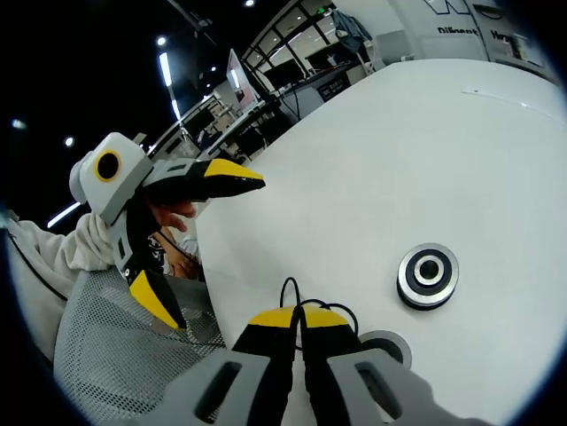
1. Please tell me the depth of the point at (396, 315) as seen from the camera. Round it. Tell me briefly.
It's about 10 cm away.
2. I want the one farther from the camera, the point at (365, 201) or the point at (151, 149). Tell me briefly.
The point at (151, 149) is more distant.
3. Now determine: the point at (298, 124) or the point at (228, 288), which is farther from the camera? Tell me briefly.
The point at (298, 124) sits farther back.
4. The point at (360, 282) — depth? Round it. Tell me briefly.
It's 13 cm away.
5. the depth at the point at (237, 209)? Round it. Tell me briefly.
The point at (237, 209) sits about 34 cm away.
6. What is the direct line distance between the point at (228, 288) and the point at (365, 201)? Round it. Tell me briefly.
It's about 19 cm.
